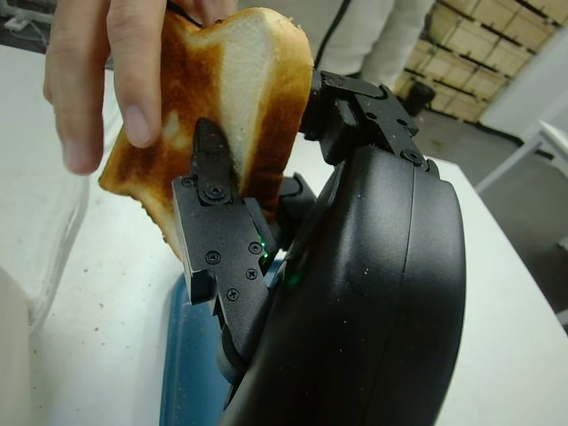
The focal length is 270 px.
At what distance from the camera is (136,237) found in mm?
243

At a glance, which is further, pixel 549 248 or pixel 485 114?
pixel 485 114

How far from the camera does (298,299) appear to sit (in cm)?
5.6

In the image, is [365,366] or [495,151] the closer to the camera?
[365,366]

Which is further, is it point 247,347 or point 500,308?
point 500,308

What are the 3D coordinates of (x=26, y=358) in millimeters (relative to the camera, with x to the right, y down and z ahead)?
(-146, 89, 151)

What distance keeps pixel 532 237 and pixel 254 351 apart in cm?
267.1

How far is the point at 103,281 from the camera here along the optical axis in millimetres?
210

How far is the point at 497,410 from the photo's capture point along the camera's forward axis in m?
0.242

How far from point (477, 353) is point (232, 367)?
1.094 feet

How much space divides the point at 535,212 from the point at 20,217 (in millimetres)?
3112

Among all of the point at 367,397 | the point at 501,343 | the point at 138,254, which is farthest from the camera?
the point at 501,343

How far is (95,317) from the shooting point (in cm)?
19.3

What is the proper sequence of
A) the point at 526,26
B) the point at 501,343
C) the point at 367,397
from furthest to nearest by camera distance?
the point at 526,26 → the point at 501,343 → the point at 367,397

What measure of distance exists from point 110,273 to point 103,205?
2.86 inches

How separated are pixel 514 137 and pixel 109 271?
4.245 m

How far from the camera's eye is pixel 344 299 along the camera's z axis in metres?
0.053

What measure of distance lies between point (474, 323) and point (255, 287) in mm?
349

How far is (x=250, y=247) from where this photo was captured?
0.074 m

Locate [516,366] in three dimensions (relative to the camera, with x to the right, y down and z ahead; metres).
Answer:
(0.262, 0.171, 0.279)

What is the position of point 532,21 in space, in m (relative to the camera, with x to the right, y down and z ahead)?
(2.212, -1.598, 2.160)

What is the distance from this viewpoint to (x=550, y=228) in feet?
6.858

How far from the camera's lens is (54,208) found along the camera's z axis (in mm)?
236
